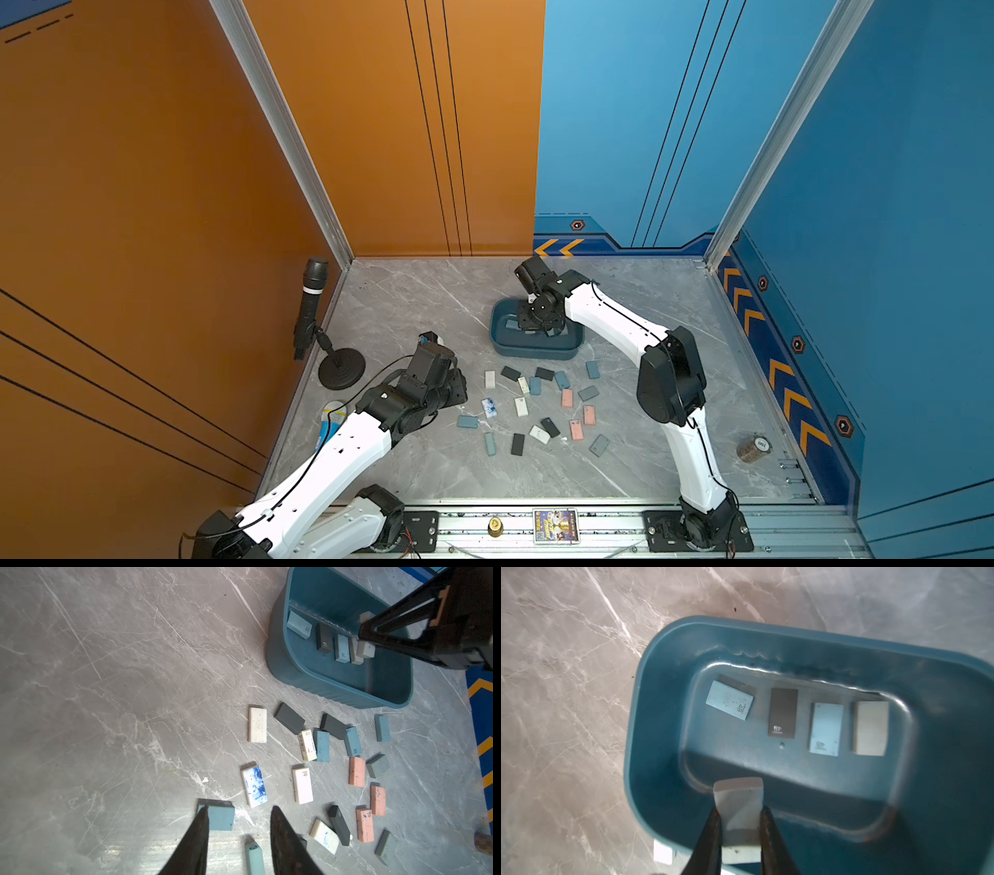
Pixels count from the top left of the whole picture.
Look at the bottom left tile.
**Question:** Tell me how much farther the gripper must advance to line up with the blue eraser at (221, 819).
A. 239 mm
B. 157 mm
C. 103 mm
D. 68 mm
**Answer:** D

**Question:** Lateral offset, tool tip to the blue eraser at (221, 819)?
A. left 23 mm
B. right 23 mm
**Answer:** A

